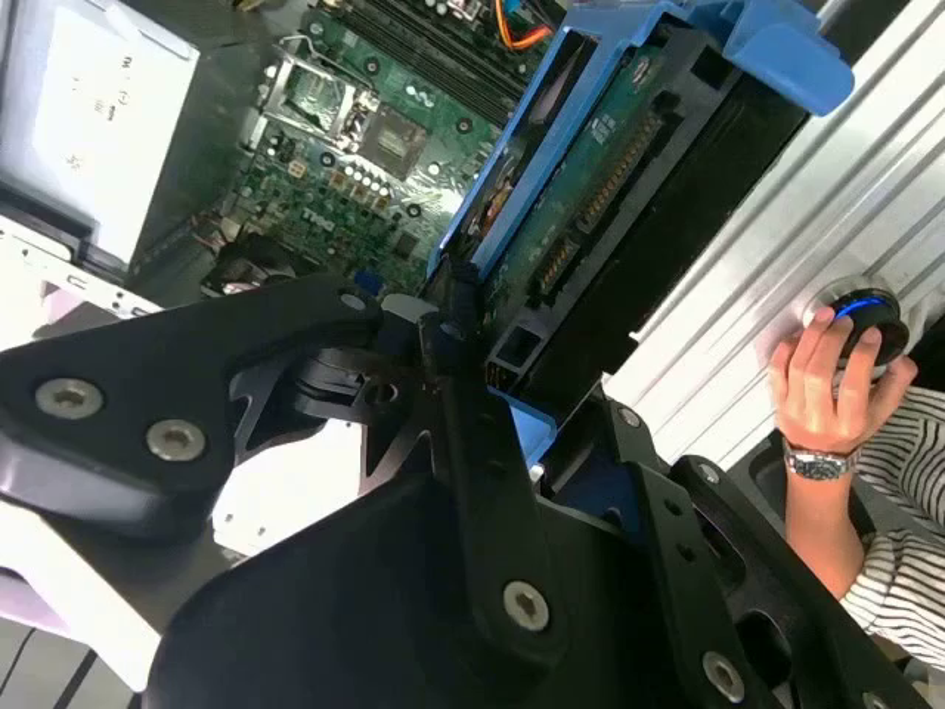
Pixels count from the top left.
[INFO] camera-to-processor chip distance: 0.430 m.
[INFO] the processor chip width: 0.041 m.
